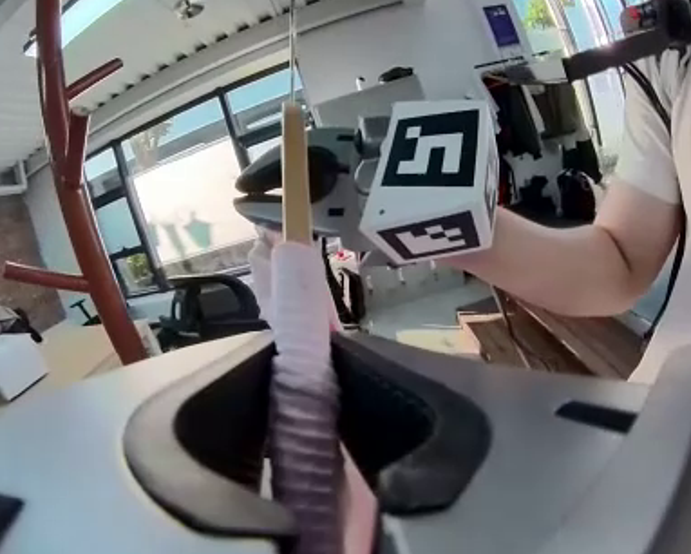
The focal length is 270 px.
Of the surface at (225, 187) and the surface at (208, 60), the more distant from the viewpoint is the surface at (225, 187).
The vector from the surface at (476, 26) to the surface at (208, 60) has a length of 8.9 ft.
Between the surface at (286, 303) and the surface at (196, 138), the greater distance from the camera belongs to the surface at (196, 138).
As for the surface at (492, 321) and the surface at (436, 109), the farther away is the surface at (492, 321).
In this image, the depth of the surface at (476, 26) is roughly 6.1 ft.
